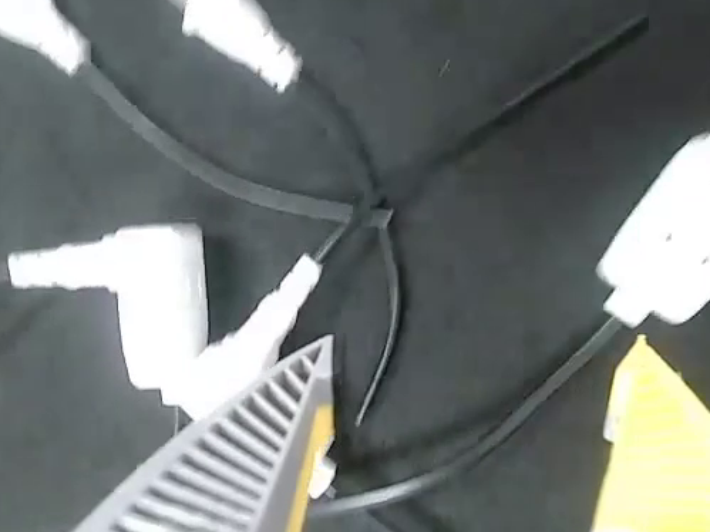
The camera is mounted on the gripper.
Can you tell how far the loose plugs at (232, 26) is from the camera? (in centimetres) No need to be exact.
About 21 centimetres from the camera.
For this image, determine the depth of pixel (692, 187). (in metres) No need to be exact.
0.19 metres from the camera.
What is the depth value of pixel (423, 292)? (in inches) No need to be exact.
Looks like 8 inches.
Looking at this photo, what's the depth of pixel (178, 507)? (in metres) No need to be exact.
0.09 metres from the camera.
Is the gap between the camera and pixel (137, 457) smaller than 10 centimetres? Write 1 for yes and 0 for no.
0
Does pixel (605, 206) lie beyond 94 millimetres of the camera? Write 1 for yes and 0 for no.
1
